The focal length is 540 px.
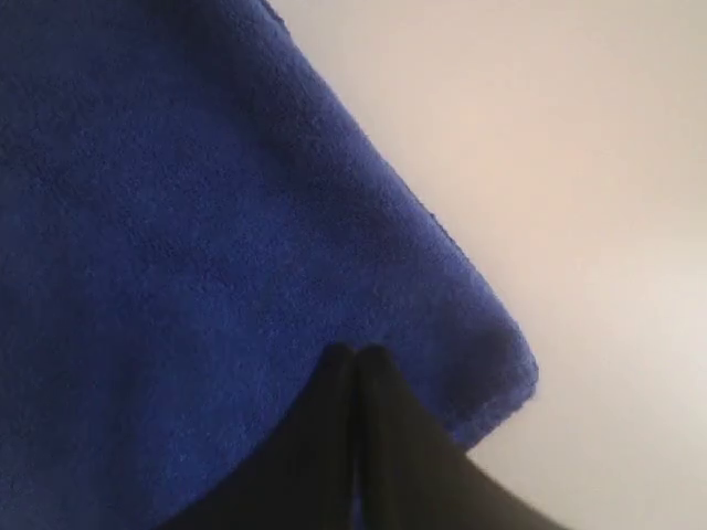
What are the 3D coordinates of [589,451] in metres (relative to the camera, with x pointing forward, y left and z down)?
(0.179, -0.077, 0.068)

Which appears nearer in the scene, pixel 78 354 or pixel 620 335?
pixel 78 354

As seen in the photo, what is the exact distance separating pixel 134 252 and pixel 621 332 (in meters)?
0.157

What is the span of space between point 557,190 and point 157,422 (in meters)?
0.144

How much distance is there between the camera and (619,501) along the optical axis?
17.9cm

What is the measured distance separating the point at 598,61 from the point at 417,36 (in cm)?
6.6

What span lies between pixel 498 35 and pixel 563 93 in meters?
0.030

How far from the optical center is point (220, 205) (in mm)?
157

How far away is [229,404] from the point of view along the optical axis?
0.152 metres

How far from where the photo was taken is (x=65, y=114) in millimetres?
153

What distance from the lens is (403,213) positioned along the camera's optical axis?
157 mm

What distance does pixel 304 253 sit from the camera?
0.158 metres

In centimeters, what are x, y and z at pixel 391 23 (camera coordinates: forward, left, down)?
(18.2, -1.3, -7.3)

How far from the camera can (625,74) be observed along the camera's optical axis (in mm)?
195

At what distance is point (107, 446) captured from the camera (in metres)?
0.147
